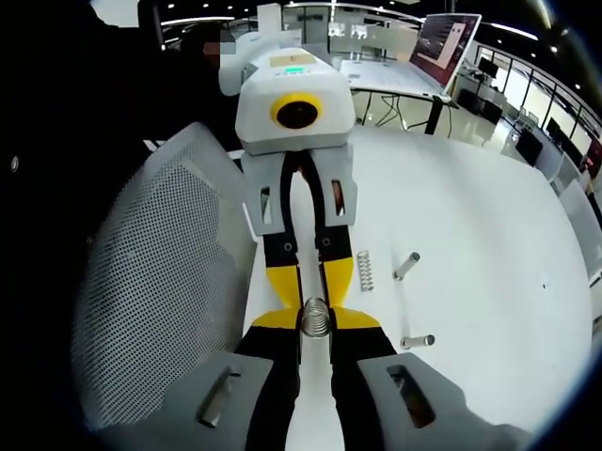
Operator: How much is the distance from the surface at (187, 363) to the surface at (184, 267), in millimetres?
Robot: Looks like 111 millimetres.
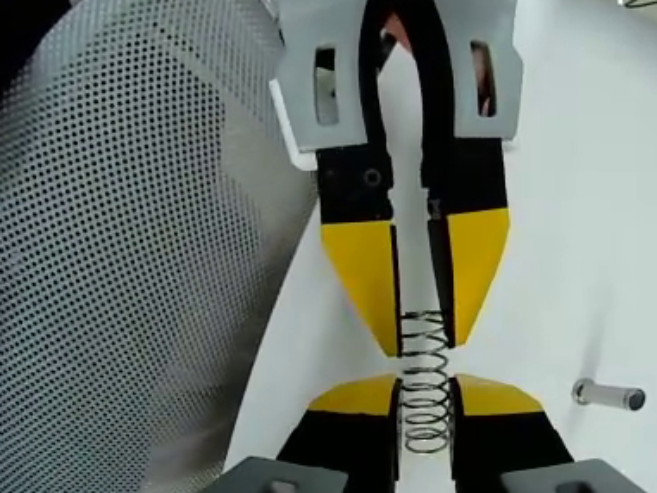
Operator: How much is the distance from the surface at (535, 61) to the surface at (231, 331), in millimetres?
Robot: Looks like 317 millimetres.
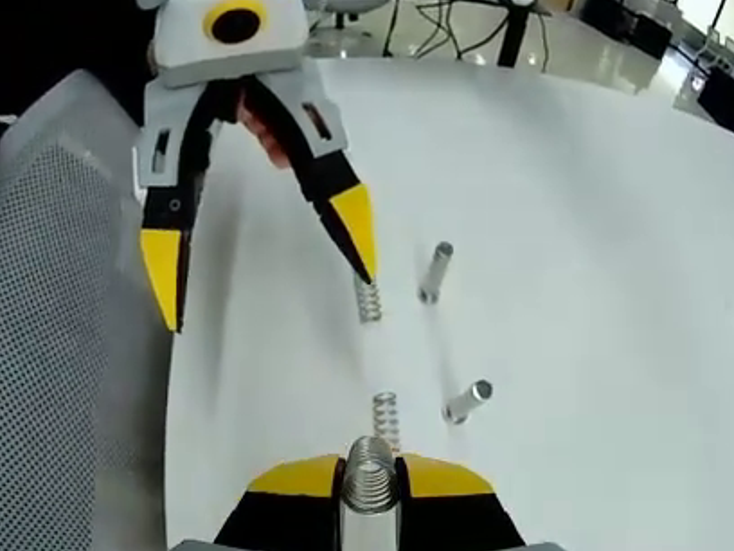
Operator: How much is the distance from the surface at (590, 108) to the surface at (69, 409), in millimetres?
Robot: Looks like 730 millimetres.
